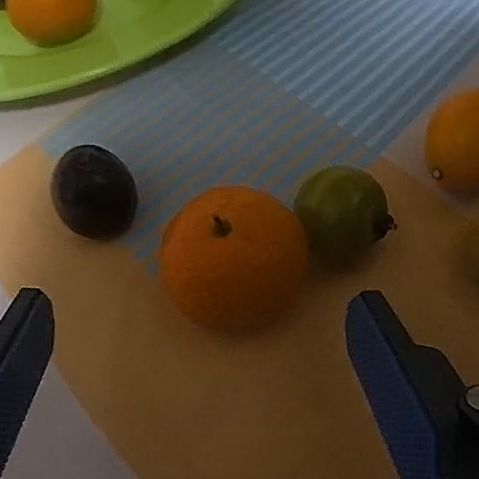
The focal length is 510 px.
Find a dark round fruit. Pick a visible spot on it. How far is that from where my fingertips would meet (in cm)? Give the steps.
Where the fingertips would meet: at (198, 298), depth ≈ 13.1 cm
Dark round fruit: at (94, 192), depth ≈ 15.3 cm
Ahead = object depth − fingertip depth = 15.3 − 13.1 = 2.2 cm
Right of the fingertips ≈ -3.2 cm
Down from the fingertips ≈ -2.7 cm
Distance = √(ahead² + right² + down²) = √(2.2² + (-3.2)² + (-2.7)²) = 4.7 cm
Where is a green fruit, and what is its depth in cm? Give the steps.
Location: (343, 214)
Opposite edges: (324, 168), (362, 256)
Apparent size = √((362 − 324)² + (256 − 168)²) = 96 px
True size ≈ 2.7 cm
Depth = focal length × true size / apparent size = 510 × 2.7 / 96 = 14.3 cm
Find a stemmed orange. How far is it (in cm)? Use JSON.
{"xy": [232, 258], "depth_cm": 12.1}
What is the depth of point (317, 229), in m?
0.136
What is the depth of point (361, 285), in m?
0.144
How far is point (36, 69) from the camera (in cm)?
20.6
